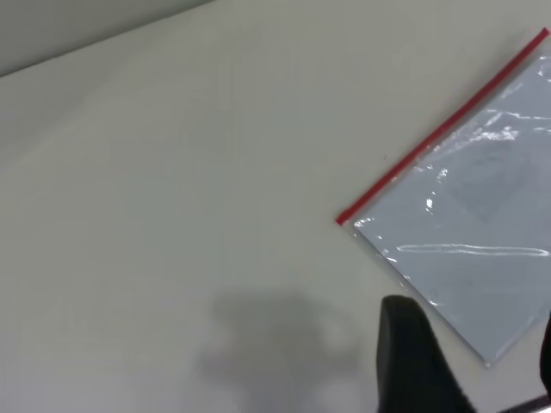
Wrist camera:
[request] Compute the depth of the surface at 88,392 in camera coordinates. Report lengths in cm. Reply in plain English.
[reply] Estimated at 57.7 cm.
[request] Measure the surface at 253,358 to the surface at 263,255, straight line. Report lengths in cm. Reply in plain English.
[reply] My estimate is 11.4 cm.
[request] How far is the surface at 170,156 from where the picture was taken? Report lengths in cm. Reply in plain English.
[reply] 62.9 cm from the camera.
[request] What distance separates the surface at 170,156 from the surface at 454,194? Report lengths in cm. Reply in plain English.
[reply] ~33.6 cm
